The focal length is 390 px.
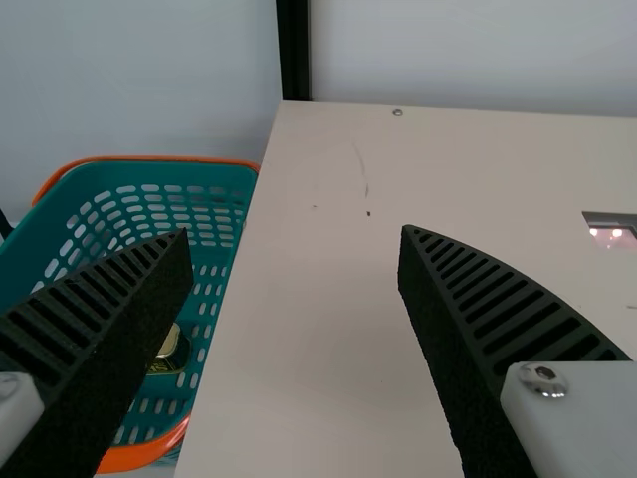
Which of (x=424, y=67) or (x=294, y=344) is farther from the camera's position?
(x=424, y=67)

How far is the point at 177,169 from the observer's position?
550mm

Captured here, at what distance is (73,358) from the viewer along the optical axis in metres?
0.078

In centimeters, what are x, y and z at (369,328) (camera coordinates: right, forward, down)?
(4.3, 32.7, 8.0)

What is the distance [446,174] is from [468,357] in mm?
402

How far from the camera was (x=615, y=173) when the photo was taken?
18.17 inches

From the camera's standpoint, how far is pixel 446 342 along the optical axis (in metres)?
0.095

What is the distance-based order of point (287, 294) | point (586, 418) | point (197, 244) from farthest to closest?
point (197, 244) > point (287, 294) > point (586, 418)

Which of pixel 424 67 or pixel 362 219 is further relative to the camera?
pixel 424 67

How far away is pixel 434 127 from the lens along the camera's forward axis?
0.517 m

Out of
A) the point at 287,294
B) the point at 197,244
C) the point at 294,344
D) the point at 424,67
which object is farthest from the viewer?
the point at 197,244

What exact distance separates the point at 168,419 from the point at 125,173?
339mm

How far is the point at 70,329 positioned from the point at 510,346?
95 millimetres

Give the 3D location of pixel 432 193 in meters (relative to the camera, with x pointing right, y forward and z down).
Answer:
(0.127, 0.434, -0.044)

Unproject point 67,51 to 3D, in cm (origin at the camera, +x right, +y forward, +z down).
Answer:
(-36.8, 56.3, -26.6)

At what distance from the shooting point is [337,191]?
43.4cm

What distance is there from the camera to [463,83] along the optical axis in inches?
22.09

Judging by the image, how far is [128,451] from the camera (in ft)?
0.958

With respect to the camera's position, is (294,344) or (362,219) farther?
(362,219)

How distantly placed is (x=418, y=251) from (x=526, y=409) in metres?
0.057

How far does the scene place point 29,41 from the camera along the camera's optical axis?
555 mm

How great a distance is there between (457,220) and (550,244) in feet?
0.306

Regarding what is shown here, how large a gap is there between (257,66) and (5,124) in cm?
47.1
